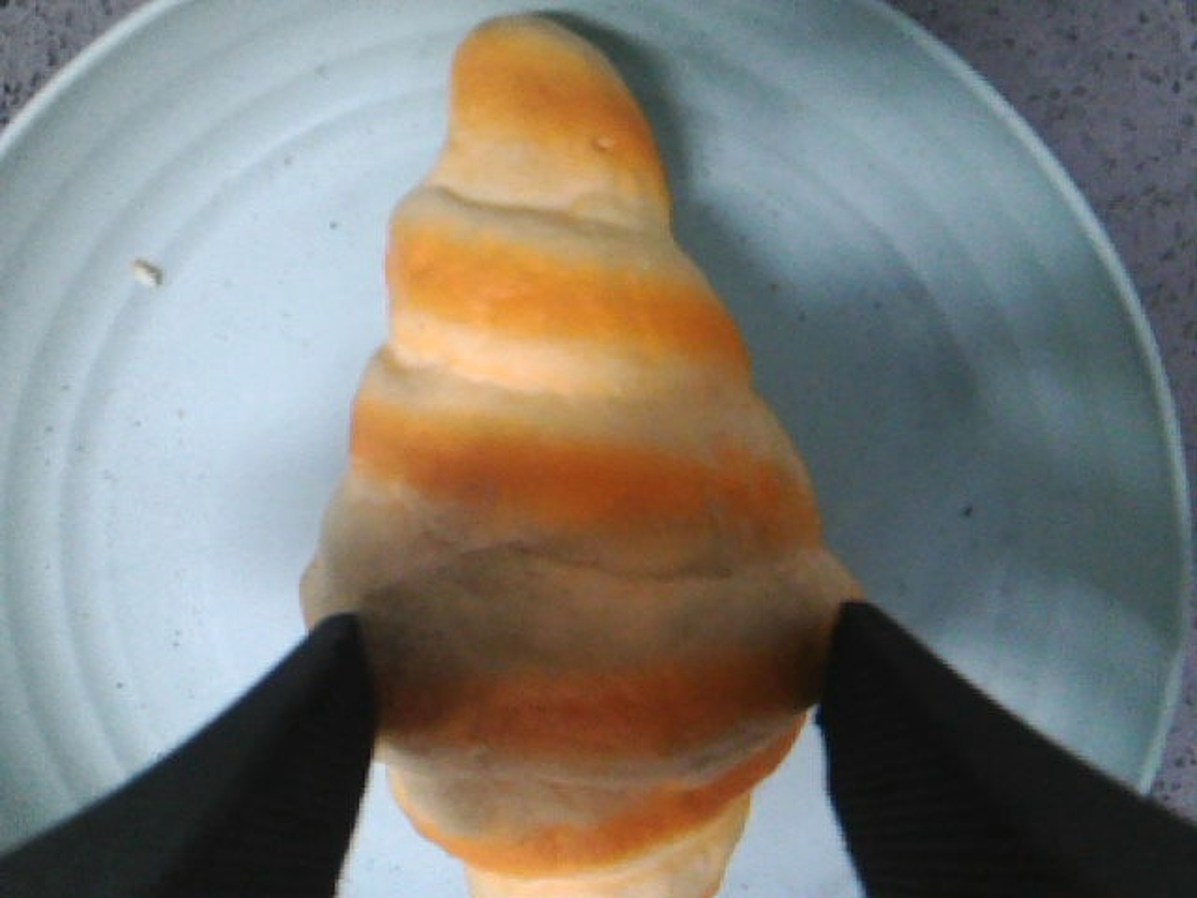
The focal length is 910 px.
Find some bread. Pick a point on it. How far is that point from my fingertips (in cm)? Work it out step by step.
Where the fingertips would meet: at (610, 678), depth: about 11.7 cm
Bread: at (571, 541), depth: about 11.2 cm
Forward = object depth - fingertip depth = 11.2 - 11.7 = -0.5 cm
Right of the fingertips: about -0.5 cm
Down from the fingertips: about -1.8 cm
Straight-line distance = sqrt(forward^2 + right^2 + down^2) = sqrt((-0.5)^2 + (-0.5)^2 + (-1.8)^2) = 1.9 cm
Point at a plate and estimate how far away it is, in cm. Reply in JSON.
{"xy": [928, 290], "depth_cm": 15.9}
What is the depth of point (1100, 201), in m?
0.17
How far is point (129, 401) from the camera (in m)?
0.16
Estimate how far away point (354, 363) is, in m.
0.16
